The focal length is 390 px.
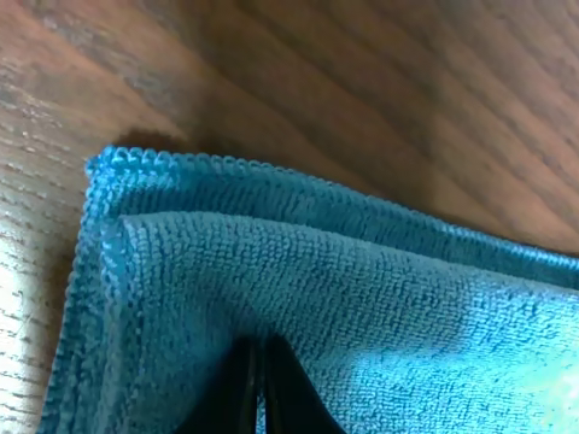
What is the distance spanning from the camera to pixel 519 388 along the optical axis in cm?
12.9

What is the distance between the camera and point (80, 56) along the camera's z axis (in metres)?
0.076

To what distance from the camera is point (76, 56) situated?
7.5cm

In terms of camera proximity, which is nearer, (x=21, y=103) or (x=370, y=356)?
(x=21, y=103)

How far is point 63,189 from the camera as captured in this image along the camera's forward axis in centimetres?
7.8

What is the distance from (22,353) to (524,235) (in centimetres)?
14.6

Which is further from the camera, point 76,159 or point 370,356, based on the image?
point 370,356

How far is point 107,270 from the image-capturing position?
0.245ft

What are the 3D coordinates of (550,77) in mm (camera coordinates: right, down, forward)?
(81, -43, 128)

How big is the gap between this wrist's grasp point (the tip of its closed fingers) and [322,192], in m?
0.044

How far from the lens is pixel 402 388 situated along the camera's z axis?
0.366ft

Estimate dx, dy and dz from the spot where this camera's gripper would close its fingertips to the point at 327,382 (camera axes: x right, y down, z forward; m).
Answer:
(0.018, 0.009, 0.007)

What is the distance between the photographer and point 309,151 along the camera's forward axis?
0.099 meters

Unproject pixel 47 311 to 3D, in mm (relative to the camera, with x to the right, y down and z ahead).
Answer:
(-52, 20, 80)

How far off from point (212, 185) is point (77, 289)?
0.035 m

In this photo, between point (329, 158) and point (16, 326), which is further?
point (329, 158)

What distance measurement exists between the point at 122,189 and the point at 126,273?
0.017 m

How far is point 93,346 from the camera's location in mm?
78

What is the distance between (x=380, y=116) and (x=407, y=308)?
50mm

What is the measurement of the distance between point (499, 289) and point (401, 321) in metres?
0.031

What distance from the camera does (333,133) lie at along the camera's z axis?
10.1 centimetres

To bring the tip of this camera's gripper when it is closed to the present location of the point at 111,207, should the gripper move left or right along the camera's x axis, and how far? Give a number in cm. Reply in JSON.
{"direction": "left", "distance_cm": 2.8}

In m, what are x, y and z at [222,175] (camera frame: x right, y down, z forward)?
(-0.015, -0.009, 0.086)

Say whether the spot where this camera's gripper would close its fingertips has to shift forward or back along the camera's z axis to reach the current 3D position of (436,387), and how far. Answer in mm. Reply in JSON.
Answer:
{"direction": "forward", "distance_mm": 21}
